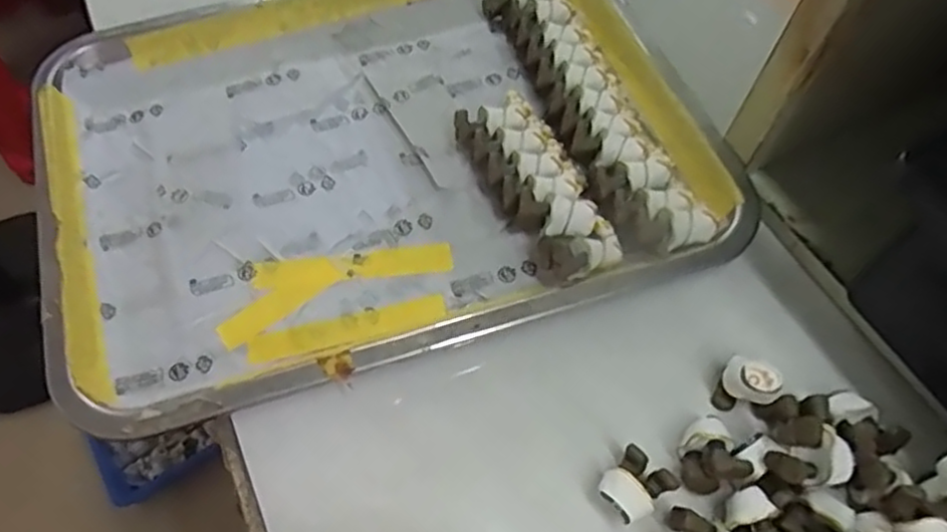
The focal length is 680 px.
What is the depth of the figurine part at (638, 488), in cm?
28.6
